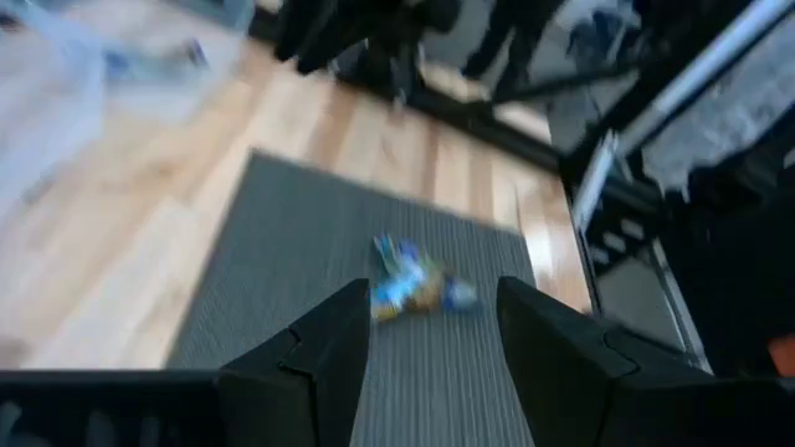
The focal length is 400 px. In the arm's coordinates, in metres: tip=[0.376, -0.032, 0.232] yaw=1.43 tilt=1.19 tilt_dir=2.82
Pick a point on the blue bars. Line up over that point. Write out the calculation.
Blue bars: pixel (416, 286)
Where the gripper would land: below the image
Offset right in the image ≈ 0.094 m
Offset up in the image ≈ 0.172 m
Image right, in the arm's axes = (cos(yaw), sin(yaw)) = (cos(1.43), sin(1.43)) = (0.140, 0.990)
Image up, in the arm's axes = (-sin(yaw), cos(yaw)) = (-0.990, 0.140)
Move = offset right * image right + offset up * image up = 0.094 * (0.140, 0.990) + 0.172 * (-0.990, 0.140) = (-0.157, 0.117) m
New position = tip + move = (0.376, -0.032) + (-0.157, 0.117) = (0.219, 0.085) m
Length of the move = sqrt((-0.157)^2 + 0.117^2) = 0.196 m
Lined up already (within 0.02 m)? 0.196 >= 0.02, so no
